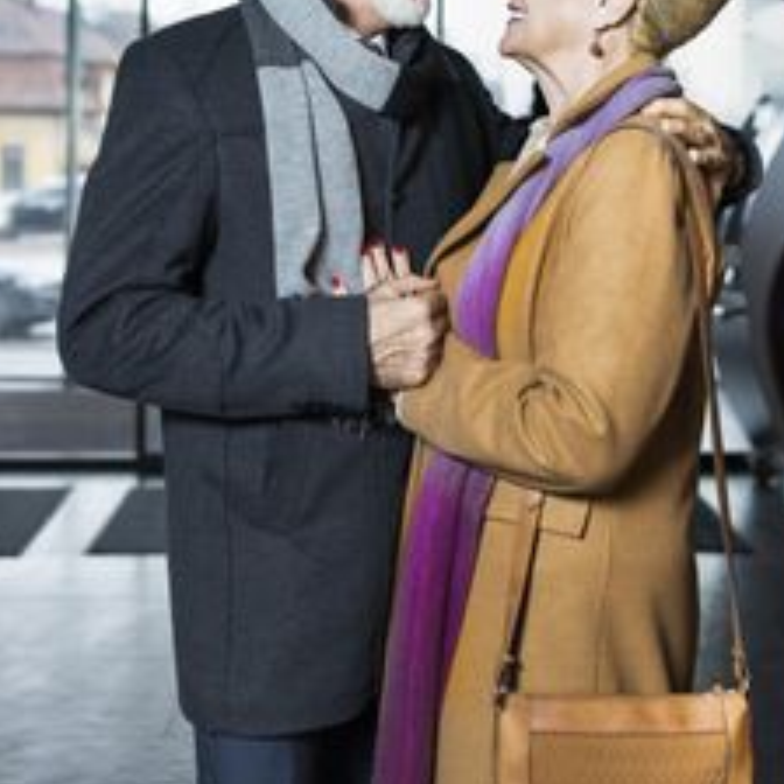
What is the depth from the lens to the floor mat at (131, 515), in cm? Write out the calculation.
Edges: (89, 546), (166, 546)
True size across the line of sight ≈ 29.2 cm
Size in pixels = 166 - 89 = 77 px
Focal length ≈ 1630 px
Depth = focal length * true size / size in pixels = 1630 * 29.2 / 77 = 618.1 cm
